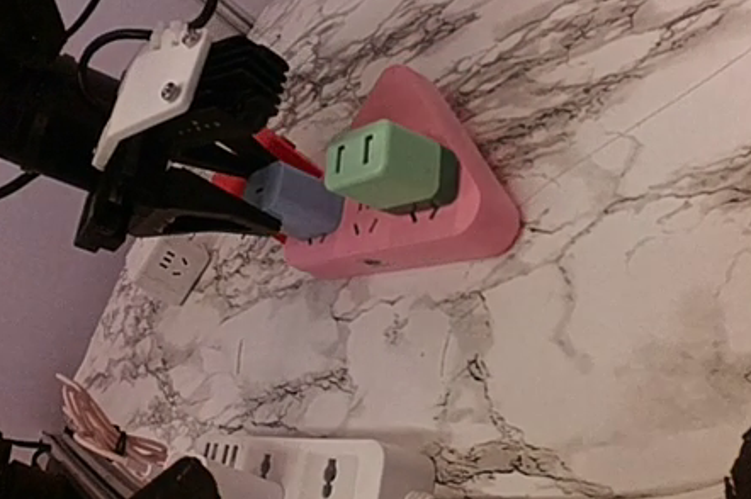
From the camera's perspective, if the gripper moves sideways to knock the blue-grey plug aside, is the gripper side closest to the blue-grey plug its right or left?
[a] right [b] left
b
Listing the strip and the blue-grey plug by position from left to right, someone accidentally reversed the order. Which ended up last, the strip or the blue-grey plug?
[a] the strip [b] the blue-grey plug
b
